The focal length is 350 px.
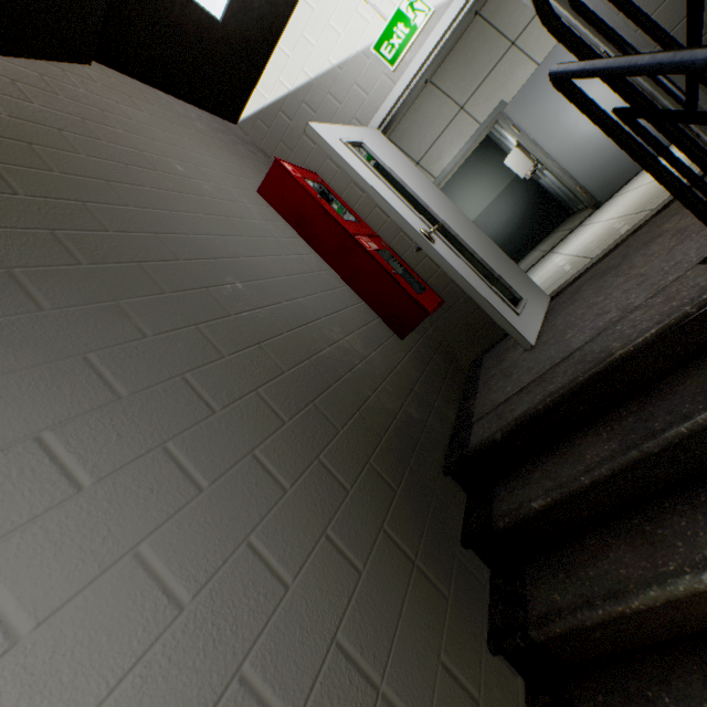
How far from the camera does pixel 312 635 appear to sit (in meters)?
0.87

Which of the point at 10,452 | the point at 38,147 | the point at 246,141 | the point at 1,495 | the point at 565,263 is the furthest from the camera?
the point at 565,263

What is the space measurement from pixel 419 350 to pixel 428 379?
0.33m

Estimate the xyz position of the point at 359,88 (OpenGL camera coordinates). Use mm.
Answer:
(53, 2314, -3092)

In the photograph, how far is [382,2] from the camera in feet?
9.37

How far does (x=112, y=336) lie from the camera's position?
1.06 meters

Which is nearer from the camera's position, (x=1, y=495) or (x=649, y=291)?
(x=1, y=495)

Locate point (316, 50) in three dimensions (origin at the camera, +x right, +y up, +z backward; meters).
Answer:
(-0.33, 2.69, -3.14)

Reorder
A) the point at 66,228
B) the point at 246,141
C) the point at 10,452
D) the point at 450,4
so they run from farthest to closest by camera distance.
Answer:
the point at 246,141, the point at 450,4, the point at 66,228, the point at 10,452

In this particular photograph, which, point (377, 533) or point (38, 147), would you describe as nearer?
point (377, 533)

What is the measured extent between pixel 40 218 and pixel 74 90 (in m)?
1.31

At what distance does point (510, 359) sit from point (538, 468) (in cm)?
107

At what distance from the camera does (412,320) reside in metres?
2.52

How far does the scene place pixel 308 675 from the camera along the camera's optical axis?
81cm

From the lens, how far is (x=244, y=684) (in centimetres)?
72

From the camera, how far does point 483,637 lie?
121 centimetres

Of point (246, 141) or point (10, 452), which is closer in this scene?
point (10, 452)

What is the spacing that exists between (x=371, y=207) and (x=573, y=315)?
79.8 inches

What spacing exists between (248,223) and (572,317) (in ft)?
6.74

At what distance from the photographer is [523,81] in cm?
522

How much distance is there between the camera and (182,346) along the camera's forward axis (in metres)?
1.21

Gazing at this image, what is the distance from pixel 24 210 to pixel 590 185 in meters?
6.37

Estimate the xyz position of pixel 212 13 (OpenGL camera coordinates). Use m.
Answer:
(-1.04, 2.51, -2.61)
